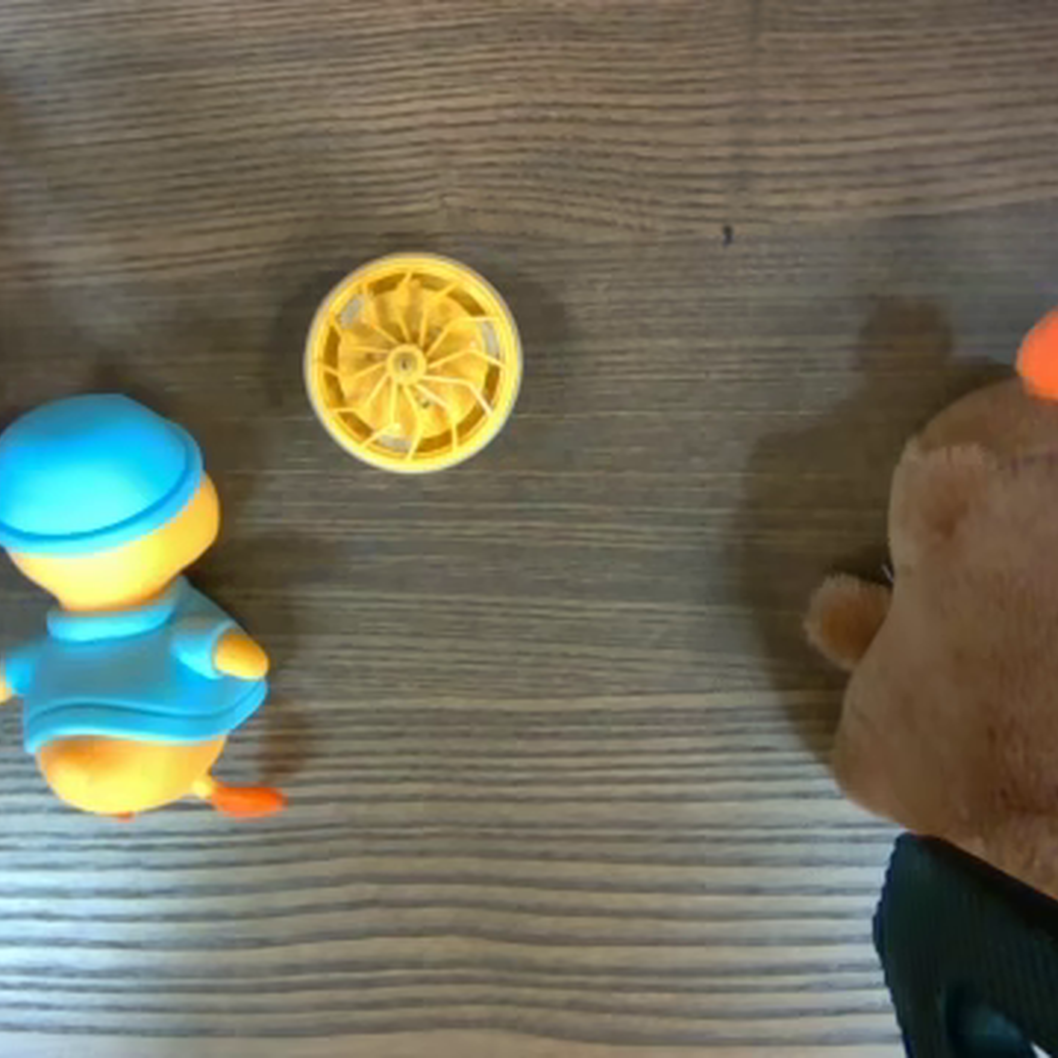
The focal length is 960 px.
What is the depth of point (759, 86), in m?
0.232
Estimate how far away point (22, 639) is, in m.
0.272
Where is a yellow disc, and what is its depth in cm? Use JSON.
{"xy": [412, 342], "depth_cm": 22.5}
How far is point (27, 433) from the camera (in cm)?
22.1
